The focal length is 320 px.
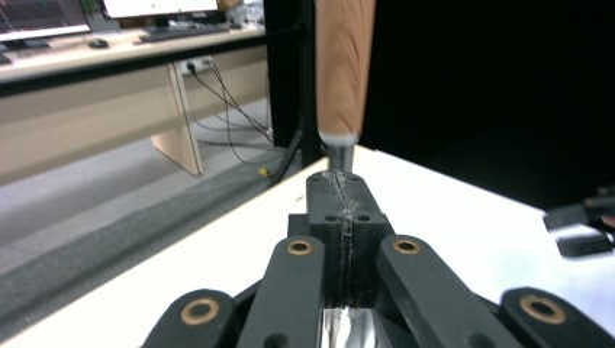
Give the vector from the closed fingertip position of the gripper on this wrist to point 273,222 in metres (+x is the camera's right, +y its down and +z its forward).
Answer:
(-0.065, 0.071, 0.397)

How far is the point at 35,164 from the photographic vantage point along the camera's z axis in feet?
4.295

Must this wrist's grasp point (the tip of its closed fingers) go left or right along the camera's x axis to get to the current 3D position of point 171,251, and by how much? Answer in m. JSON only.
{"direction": "left", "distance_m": 0.217}

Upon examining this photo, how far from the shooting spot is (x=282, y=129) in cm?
184.6

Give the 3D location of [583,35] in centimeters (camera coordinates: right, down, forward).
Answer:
(76.9, -38.7, 87.2)

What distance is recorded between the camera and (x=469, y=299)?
0.180ft

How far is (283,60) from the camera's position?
5.238 feet

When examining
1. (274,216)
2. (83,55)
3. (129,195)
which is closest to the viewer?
(274,216)

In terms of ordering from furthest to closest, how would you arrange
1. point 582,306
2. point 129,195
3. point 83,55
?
point 129,195, point 83,55, point 582,306

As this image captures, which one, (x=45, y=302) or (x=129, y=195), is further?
(x=129, y=195)

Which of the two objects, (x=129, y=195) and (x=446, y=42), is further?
(x=129, y=195)

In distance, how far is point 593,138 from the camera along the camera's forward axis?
0.929 meters

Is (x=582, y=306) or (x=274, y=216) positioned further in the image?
(x=274, y=216)

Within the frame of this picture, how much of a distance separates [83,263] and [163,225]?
13.95 inches

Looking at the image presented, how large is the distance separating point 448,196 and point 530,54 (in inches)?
28.46

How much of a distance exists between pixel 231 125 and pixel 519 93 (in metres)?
1.985

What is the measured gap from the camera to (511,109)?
1.053 metres

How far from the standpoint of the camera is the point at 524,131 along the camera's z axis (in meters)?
1.049

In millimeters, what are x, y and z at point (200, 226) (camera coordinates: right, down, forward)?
(-527, 260, 1551)

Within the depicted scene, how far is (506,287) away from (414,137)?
994 millimetres

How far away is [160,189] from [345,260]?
6.431ft

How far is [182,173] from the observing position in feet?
6.481

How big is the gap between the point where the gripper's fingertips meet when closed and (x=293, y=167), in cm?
187.1

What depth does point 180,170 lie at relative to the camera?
2009 millimetres

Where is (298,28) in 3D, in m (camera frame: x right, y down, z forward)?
(-0.043, -0.655, 1.407)

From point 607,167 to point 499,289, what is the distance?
854mm

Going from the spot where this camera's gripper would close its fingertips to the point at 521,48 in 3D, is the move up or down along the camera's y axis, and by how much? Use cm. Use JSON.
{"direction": "up", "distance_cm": 40.1}
